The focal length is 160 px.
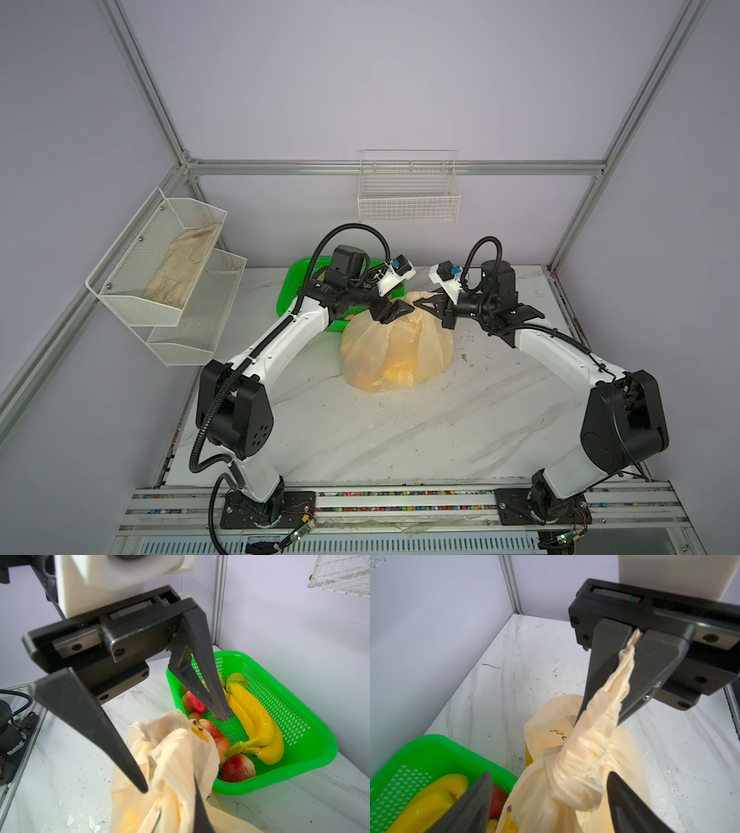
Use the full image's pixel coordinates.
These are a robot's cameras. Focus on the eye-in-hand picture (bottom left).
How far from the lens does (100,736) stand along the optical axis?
8.1 centimetres

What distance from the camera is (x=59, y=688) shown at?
75 mm

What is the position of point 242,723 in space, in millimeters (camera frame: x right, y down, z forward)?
(149, 70, 410)

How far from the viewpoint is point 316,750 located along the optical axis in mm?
296

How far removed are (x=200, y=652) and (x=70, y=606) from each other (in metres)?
0.080

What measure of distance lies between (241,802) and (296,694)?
0.321 meters

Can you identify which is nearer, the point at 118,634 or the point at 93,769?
the point at 118,634

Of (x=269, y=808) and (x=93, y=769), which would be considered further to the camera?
(x=93, y=769)

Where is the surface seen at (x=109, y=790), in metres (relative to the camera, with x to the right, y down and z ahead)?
(-0.161, 0.191, 0.330)

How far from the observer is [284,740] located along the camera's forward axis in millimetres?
381

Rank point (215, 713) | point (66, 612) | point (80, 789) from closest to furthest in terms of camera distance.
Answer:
point (66, 612), point (215, 713), point (80, 789)

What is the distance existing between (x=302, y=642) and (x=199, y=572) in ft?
1.459

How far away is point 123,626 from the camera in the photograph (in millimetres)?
92

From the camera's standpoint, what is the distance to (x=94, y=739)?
80mm

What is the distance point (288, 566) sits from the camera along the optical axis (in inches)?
15.37

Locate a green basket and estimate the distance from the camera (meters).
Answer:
(309, 747), 0.315 meters

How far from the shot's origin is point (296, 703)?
349 mm

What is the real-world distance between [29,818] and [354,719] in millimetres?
690
